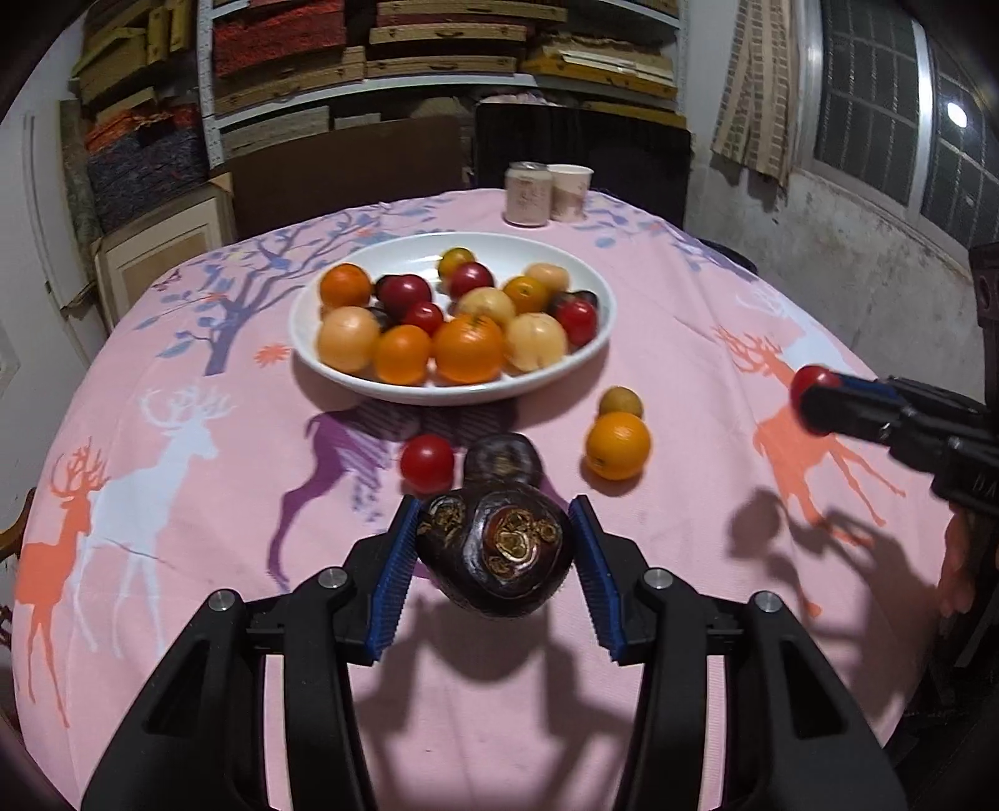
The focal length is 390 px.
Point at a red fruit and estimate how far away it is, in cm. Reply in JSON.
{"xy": [428, 457], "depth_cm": 18.4}
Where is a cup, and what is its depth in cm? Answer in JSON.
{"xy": [570, 181], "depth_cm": 47.3}
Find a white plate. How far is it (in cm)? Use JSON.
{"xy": [504, 254], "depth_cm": 37.0}
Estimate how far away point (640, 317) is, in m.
0.324
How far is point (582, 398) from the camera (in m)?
0.249
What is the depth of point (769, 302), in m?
0.355
